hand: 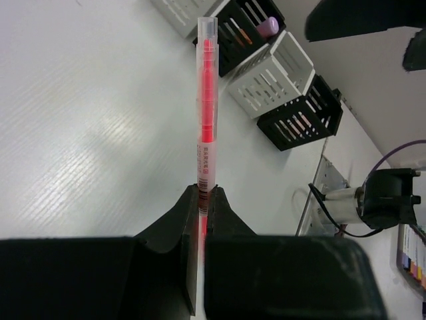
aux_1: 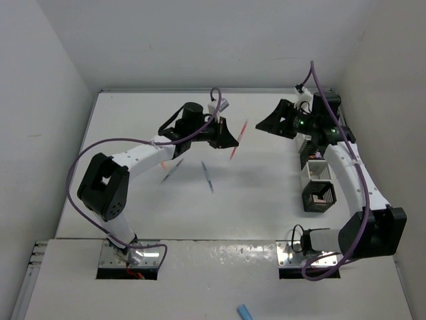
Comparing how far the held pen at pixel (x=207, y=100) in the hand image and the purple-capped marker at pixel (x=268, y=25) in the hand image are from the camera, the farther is the purple-capped marker.
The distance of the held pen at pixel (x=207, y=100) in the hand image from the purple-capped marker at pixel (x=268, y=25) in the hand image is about 300 mm.
